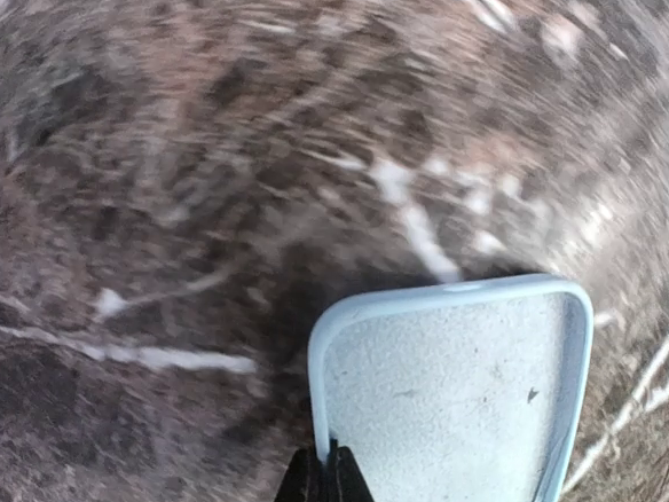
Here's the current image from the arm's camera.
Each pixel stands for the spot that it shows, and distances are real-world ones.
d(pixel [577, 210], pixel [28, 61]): 0.161 m
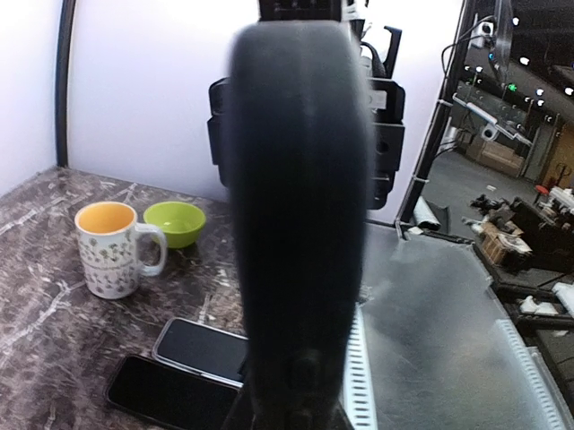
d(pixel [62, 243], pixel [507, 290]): 0.967 m
